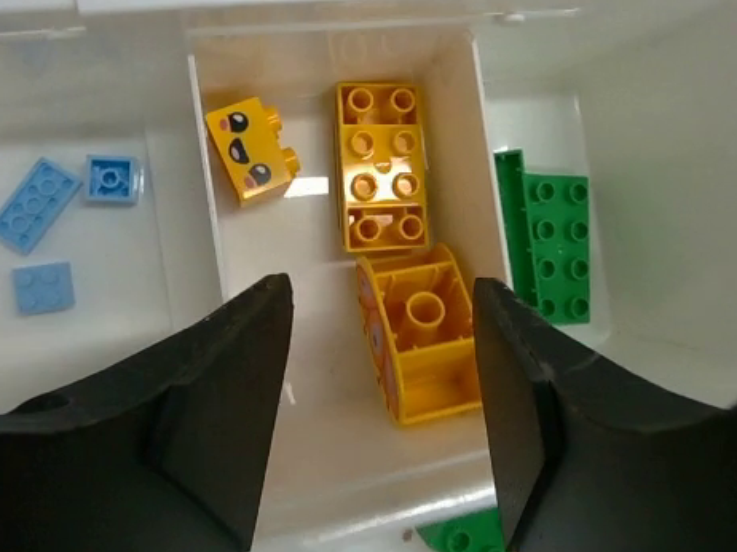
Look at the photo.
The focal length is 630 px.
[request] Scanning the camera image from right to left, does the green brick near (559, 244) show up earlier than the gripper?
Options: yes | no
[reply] yes
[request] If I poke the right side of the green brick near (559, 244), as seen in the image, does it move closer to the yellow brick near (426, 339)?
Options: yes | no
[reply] yes
